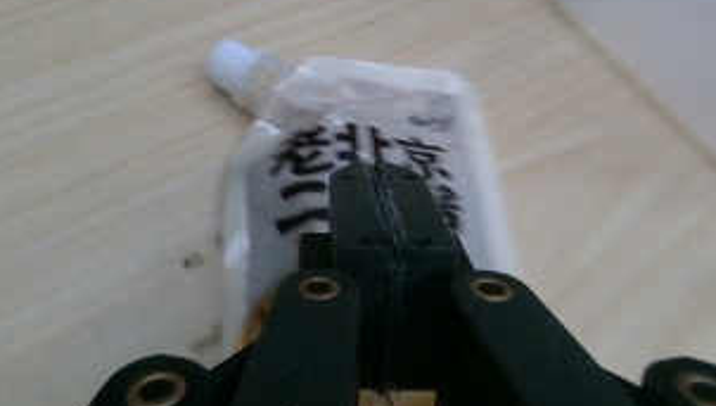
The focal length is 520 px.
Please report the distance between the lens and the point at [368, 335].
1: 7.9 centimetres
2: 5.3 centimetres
1
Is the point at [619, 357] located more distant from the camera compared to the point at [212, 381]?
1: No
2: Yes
2
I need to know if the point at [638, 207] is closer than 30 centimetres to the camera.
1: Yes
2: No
1
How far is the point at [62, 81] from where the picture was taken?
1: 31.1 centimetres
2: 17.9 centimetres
2
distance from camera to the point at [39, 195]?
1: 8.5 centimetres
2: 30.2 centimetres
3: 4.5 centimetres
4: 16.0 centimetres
4
